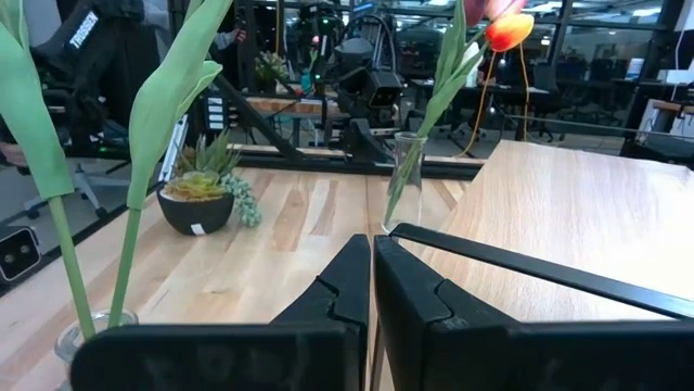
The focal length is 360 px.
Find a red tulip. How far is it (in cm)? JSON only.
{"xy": [510, 30], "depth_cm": 36.8}
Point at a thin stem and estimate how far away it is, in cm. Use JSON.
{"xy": [56, 207], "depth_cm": 14.8}
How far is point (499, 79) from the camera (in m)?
4.244
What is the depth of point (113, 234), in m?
0.471
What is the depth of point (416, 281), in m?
0.074
